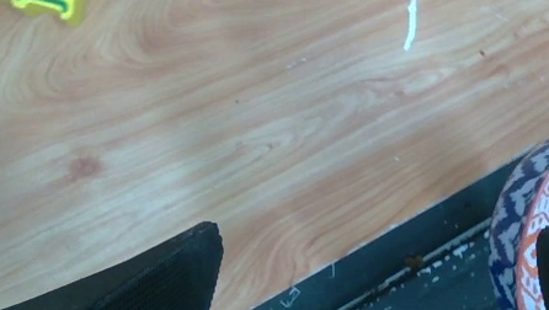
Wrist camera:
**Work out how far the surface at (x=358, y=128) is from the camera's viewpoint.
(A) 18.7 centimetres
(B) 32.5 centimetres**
(B) 32.5 centimetres

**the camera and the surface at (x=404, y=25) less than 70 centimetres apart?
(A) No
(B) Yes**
(B) Yes

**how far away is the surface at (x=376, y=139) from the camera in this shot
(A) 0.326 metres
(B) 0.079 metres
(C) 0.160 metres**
(A) 0.326 metres

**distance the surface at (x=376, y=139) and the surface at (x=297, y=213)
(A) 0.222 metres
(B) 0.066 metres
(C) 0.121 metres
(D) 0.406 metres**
(B) 0.066 metres

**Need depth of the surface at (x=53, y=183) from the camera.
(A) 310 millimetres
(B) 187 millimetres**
(A) 310 millimetres

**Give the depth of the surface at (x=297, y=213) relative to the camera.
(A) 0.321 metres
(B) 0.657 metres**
(A) 0.321 metres

